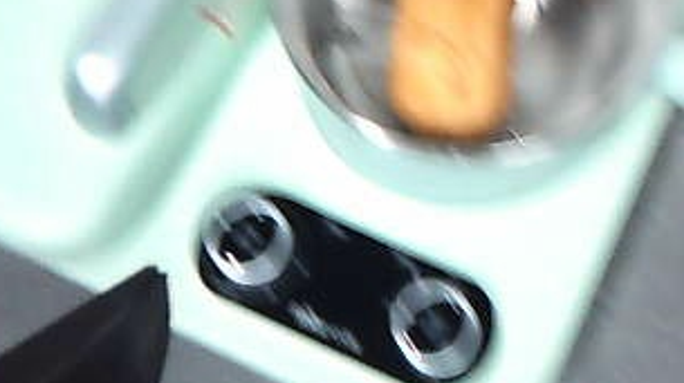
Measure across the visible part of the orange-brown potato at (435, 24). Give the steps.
Real span: about 4.7 cm
Opposite edges: (390, 23), (513, 28)
Apparent span = sqrt((513 - 390)^2 + (28 - 23)^2) = 123 px
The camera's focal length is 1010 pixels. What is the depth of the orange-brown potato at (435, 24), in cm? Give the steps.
Depth = focal length * real span / apparent span = 1010 * 4.7 / 123 = 38.6 cm
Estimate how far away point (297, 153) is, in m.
0.445
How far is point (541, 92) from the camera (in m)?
0.380
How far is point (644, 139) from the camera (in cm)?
45.2
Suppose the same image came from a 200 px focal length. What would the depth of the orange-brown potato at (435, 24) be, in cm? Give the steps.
Depth = focal length * real span / apparent span = 200 * 4.7 / 123 = 7.6 cm
